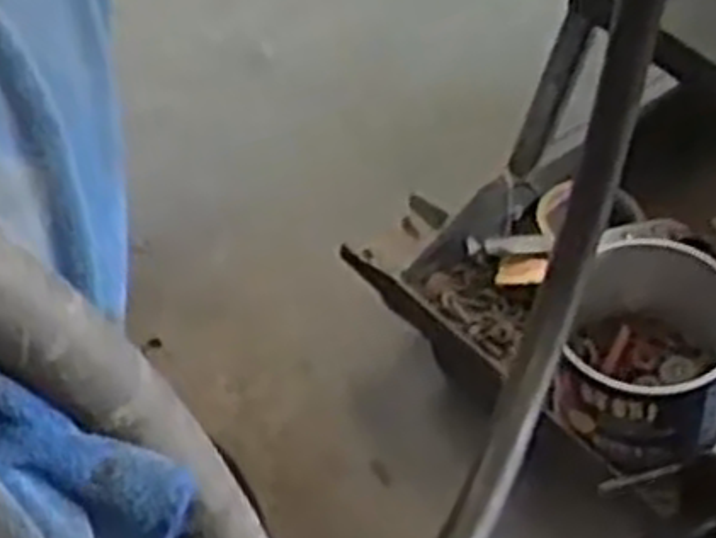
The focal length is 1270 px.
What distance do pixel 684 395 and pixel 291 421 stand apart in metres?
0.37

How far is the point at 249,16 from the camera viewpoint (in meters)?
1.43

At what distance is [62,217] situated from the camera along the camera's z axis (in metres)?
0.34

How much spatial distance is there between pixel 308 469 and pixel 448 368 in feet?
0.50

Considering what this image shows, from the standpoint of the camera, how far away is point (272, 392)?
1.10m

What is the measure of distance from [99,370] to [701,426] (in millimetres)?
661

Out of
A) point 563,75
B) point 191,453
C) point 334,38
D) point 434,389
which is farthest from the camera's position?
point 334,38

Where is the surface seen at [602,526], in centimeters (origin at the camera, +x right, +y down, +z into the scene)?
(19.5, 20.5, 100.7)

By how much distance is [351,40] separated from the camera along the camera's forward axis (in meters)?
1.40

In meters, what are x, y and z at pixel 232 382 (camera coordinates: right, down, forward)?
(-0.106, 0.096, 1.092)

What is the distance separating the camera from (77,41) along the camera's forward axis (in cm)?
40.1

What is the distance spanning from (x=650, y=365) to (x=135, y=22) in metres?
0.75

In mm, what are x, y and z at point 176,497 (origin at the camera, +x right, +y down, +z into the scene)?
(-42, 53, 297)

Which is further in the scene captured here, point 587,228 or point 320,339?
point 320,339

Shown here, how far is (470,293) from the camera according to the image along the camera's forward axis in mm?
1030

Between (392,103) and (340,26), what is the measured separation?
103 mm

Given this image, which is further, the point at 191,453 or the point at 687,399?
the point at 687,399

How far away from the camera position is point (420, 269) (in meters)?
1.02

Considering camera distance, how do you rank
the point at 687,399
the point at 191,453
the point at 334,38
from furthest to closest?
the point at 334,38 → the point at 687,399 → the point at 191,453

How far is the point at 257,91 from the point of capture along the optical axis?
1380 millimetres

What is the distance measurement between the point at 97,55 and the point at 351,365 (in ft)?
2.39

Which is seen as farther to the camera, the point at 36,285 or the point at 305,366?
the point at 305,366

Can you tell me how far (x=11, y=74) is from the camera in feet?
1.15
